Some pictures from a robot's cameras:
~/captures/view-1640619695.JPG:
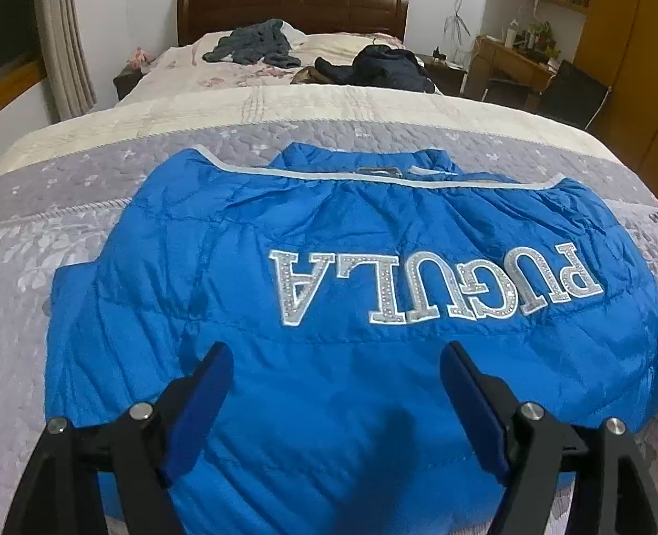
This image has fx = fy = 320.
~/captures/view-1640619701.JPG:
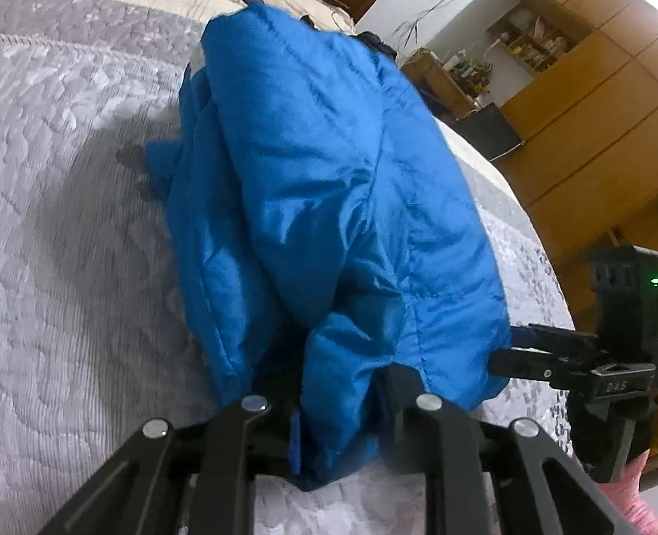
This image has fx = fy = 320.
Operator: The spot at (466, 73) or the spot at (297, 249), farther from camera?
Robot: spot at (466, 73)
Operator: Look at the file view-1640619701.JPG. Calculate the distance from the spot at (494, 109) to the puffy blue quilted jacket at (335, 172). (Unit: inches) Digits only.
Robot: 94.0
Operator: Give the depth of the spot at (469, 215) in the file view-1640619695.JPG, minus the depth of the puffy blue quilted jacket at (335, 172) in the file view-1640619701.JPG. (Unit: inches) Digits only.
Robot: 4.6
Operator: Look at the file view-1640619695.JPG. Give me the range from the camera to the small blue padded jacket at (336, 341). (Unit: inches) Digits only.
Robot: 6.8
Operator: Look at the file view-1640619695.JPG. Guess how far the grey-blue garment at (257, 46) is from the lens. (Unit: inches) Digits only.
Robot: 67.9
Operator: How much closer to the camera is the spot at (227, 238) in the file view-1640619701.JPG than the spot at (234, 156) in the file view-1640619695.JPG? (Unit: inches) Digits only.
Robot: 9.4
